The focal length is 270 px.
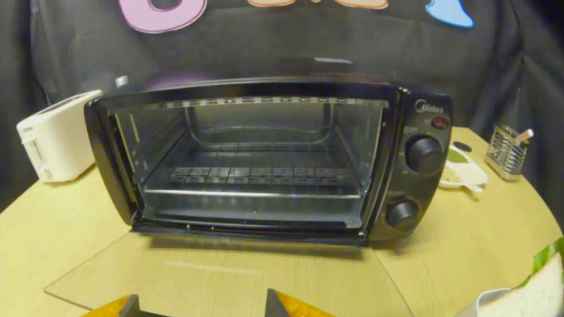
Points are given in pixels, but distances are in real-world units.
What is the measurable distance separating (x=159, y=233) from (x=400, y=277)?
0.893 feet

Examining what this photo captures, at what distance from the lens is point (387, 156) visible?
0.230 m

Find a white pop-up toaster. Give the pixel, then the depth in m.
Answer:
[60, 135], 0.375 m

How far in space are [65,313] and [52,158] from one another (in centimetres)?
34.9

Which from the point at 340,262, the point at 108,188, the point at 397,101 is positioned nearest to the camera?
the point at 397,101

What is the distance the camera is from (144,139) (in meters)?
0.270

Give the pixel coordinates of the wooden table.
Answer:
(27, 247)

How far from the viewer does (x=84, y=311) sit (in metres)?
0.179

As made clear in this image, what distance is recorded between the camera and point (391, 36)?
60.6 centimetres

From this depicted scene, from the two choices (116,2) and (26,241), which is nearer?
(26,241)

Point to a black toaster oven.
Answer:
[267, 156]

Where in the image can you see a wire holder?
(506, 152)

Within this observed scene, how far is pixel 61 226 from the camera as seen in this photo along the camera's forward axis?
0.292 meters

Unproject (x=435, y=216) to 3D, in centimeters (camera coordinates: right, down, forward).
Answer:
(22.9, 8.2, 34.2)

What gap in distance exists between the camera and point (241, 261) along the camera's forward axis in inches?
10.56

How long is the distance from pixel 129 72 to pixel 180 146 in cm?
49.4

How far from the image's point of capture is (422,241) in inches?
11.80

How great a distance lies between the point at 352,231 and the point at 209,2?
2.201 ft

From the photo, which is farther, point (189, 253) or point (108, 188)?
point (189, 253)

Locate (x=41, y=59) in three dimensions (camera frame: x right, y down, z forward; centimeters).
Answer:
(-70.4, -40.8, 55.4)

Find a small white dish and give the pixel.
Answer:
[465, 173]

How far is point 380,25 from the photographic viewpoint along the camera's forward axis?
0.594 m
